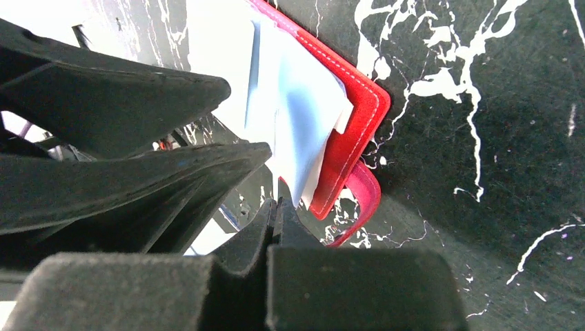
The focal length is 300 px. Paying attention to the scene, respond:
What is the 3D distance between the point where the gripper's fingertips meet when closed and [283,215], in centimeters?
3.6

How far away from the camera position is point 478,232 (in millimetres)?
122

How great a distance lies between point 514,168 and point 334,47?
86mm

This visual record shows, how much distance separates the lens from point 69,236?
3.66 inches

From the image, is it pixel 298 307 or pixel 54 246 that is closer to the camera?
pixel 298 307

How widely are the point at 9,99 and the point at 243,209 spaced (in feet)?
0.760

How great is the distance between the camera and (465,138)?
10.9cm

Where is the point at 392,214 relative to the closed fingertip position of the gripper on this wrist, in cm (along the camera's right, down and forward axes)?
(6.0, 0.6, 0.5)

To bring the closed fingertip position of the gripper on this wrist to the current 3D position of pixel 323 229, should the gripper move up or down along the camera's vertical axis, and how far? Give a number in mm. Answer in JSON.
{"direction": "down", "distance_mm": 26}

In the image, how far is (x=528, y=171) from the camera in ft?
0.322

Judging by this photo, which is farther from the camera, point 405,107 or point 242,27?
point 242,27

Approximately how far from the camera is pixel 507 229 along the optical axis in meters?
0.112

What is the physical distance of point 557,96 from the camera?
0.084m

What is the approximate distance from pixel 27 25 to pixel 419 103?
68.0 cm

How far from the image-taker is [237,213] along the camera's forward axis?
34.0cm

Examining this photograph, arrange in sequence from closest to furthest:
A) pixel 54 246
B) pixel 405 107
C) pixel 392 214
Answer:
pixel 54 246 → pixel 405 107 → pixel 392 214

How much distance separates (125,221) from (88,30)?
0.544 meters

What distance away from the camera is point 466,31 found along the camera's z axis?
94mm

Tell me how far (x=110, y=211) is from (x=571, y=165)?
0.148 metres

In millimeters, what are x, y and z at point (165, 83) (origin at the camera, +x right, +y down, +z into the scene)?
(-57, -38, 133)

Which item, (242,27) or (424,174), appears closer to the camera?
(424,174)

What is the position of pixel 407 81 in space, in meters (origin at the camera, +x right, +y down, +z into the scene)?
(0.045, -0.034, 0.116)

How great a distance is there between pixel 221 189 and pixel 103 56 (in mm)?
72

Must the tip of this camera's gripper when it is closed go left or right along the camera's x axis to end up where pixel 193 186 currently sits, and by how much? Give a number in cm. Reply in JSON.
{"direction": "left", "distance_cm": 3.2}

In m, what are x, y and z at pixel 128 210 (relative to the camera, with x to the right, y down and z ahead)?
(-0.059, 0.015, 0.107)

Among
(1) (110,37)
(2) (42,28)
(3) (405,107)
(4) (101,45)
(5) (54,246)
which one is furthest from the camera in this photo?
(2) (42,28)

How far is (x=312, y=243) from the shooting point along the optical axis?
0.088 meters
